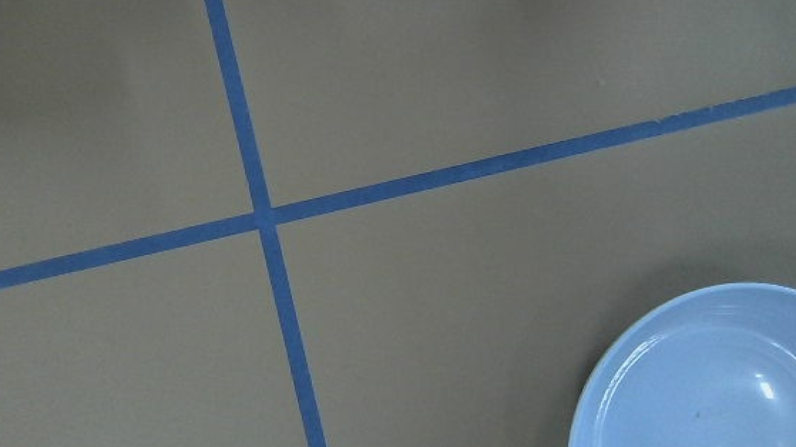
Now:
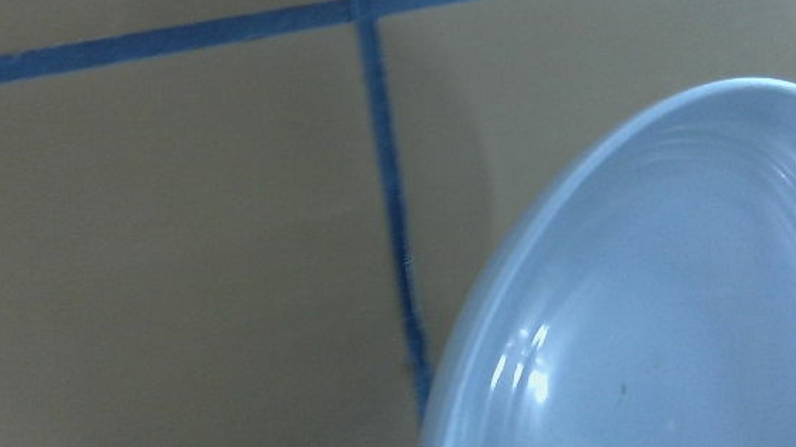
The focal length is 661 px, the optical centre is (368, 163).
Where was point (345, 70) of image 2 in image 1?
out of view
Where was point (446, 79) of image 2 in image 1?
out of view
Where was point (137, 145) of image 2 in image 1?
out of view
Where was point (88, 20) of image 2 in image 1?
[770, 79]
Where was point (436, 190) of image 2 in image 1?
out of view
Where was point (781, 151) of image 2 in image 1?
out of view
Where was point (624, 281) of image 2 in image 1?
out of view
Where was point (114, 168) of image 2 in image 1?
[782, 173]
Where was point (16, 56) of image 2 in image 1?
[730, 103]
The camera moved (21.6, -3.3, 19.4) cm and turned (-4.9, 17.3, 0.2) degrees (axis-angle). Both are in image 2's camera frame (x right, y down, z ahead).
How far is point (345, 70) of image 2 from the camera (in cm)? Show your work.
Match in image 1: out of view, so can't triangulate
Depth by eye ≈ 28.3 cm
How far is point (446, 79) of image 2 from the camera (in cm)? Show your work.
Match in image 1: out of view, so can't triangulate
Depth by eye ≈ 30.0 cm
